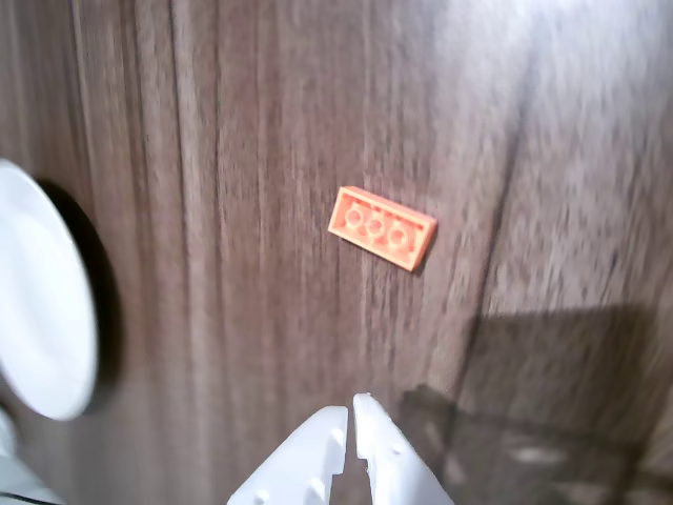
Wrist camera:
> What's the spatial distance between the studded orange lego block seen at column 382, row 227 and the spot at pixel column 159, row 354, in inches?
Best guess: 7.2 inches.
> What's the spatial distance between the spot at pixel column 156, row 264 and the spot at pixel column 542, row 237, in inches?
Best guess: 8.0 inches.
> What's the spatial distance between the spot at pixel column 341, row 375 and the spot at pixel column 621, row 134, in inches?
Best guess: 5.1 inches.
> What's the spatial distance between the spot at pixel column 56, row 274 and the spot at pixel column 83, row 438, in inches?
Best guess: 6.1 inches.
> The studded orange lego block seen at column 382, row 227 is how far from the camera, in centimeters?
13.4 centimeters, roughly.
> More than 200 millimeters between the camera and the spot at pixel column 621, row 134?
no
